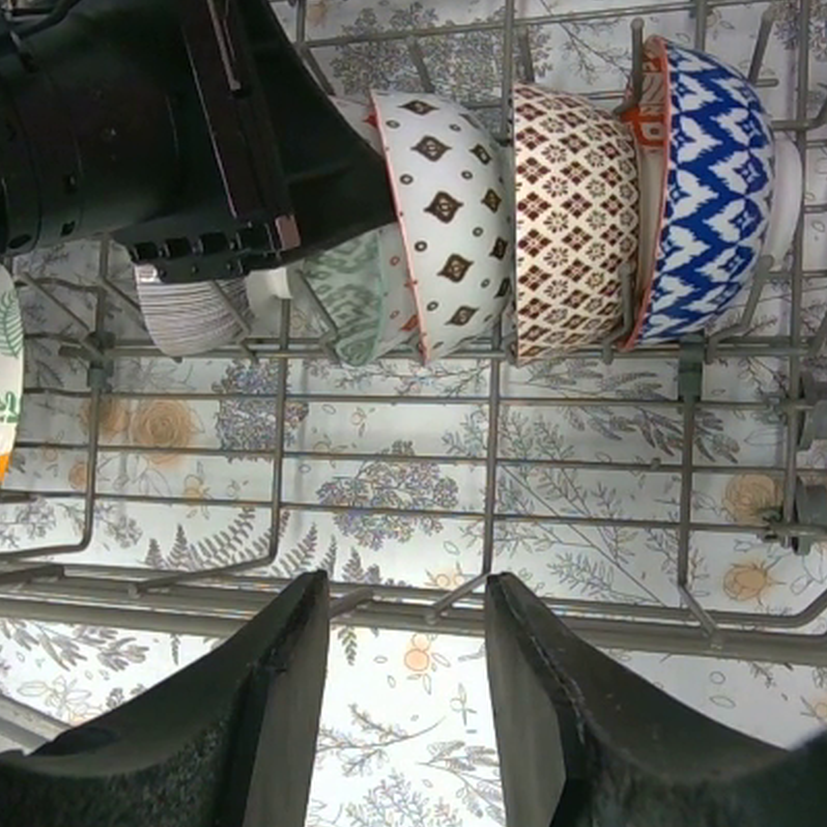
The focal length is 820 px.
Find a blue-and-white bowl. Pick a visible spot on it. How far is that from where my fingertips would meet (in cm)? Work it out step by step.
Where the fingertips would meet: pixel (405, 567), depth ≈ 14.9 cm
Blue-and-white bowl: pixel (718, 185), depth ≈ 26.4 cm
Forward = object depth - fingertip depth = 26.4 - 14.9 = 11.5 cm
Right of the fingertips ≈ 10.2 cm
Down from the fingertips ≈ -11.0 cm
Straight-line distance = sqrt(forward^2 + right^2 + down^2) = sqrt(11.5^2 + 10.2^2 + (-11.0)^2) = 18.9 cm
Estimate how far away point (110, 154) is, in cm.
20.6
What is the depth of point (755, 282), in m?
0.301
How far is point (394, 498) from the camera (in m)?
0.430
